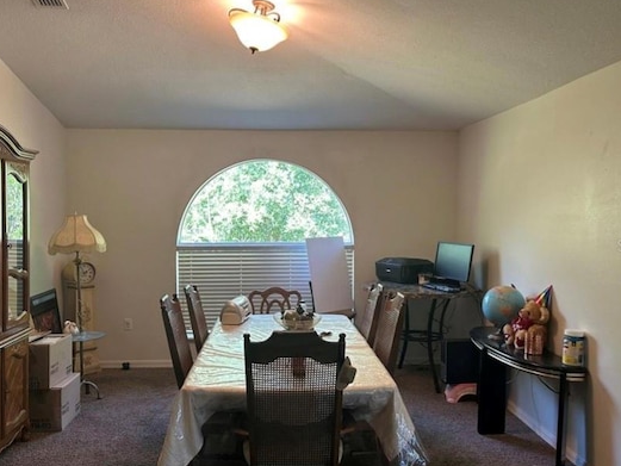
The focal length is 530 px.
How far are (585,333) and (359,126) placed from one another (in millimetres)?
2866

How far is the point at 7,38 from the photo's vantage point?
3.55m

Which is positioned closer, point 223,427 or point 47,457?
point 223,427

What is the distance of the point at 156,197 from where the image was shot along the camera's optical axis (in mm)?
5195

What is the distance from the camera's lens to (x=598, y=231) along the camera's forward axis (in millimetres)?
3011

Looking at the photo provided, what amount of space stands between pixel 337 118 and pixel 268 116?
0.64m

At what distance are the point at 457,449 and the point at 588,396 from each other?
2.84 ft

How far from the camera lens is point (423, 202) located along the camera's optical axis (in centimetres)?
539

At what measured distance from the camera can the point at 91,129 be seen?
202 inches

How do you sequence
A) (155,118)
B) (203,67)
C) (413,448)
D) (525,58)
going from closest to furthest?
(413,448) → (525,58) → (203,67) → (155,118)

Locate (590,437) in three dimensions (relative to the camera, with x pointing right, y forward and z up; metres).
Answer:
(1.63, 3.07, -1.19)

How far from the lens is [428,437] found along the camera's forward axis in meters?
3.58

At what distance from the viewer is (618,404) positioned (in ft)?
9.27

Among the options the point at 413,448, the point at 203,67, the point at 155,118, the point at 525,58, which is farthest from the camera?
the point at 155,118

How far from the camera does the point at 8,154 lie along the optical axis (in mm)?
3310

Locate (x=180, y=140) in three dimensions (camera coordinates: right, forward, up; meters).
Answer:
(-1.27, 5.20, 0.91)

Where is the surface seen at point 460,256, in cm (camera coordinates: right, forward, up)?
(131, 463, -21)

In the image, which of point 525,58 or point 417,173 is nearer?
point 525,58

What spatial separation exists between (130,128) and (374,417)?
12.4 feet

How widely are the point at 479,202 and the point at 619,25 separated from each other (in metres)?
2.36

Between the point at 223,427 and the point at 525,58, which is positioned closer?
the point at 223,427

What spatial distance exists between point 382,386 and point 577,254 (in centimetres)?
158

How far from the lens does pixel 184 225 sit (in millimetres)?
5346
